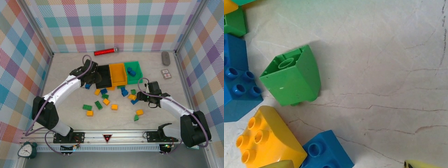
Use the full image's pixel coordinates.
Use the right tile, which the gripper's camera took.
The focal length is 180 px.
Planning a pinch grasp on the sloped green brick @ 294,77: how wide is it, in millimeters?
About 40 mm.
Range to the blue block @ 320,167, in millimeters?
About 121 mm.
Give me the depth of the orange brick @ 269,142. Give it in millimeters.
About 117 mm.
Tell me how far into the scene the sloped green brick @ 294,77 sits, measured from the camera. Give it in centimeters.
About 12.1 cm.
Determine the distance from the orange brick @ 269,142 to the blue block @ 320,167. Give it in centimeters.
About 3.8 cm.
